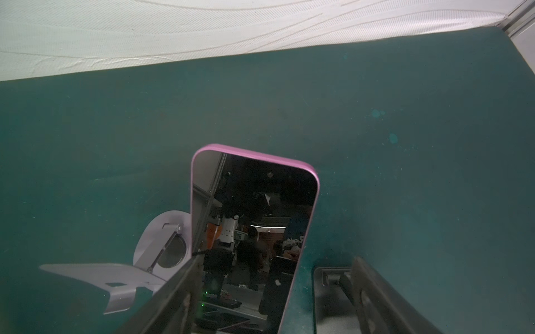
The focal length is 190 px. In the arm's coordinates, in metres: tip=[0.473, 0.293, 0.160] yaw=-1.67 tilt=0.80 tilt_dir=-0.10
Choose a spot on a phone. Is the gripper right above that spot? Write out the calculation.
Phone: pixel (255, 191)
Where the gripper would land: (275, 260)
Offset right in the image ≈ -0.011 m
Offset up in the image ≈ 0.035 m
Image right, in the arm's axes = (cos(yaw), sin(yaw)) = (cos(-1.67), sin(-1.67)) = (-0.099, -0.995)
Image up, in the arm's axes = (-sin(yaw), cos(yaw)) = (0.995, -0.099)
Move = offset right × image right + offset up × image up = -0.011 × (-0.099, -0.995) + 0.035 × (0.995, -0.099) = (0.036, 0.007) m
Target = tip + move = (0.473, 0.293) + (0.036, 0.007) = (0.509, 0.300) m
Distance to move = √(0.036² + 0.007²) = 0.037 m
Lined up (within 0.02 m)? 0.037 ≥ 0.02, so no
